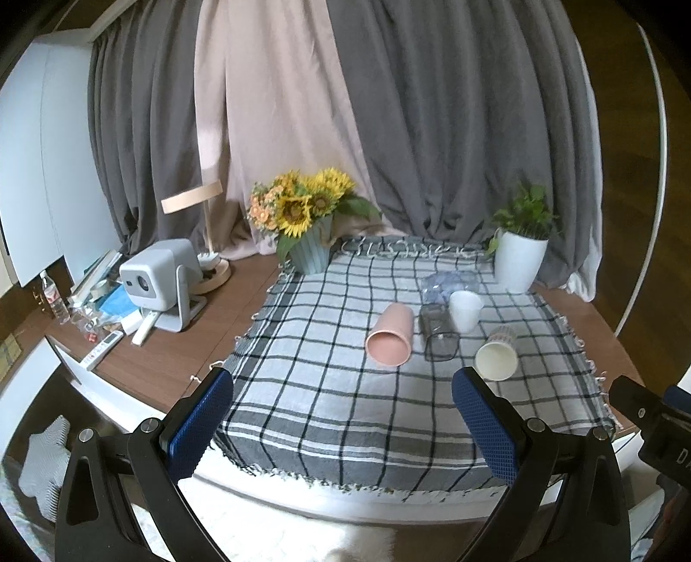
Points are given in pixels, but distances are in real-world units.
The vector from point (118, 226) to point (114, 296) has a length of 473 mm.
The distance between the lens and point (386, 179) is 723 mm.
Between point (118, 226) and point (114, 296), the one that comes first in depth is point (114, 296).
